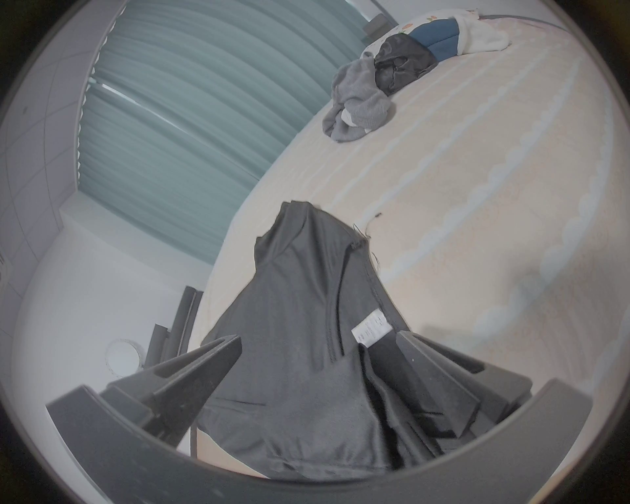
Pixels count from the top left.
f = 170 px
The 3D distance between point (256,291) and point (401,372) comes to 28.9 centimetres.
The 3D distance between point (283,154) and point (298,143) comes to 26.6 centimetres.
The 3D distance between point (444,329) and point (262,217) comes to 58.3 centimetres.
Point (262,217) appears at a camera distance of 57.5 centimetres.
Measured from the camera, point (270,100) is 103.6 centimetres away.
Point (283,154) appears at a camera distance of 102.7 centimetres.
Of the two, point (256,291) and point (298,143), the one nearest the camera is point (256,291).
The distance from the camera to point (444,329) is 9.0 centimetres.
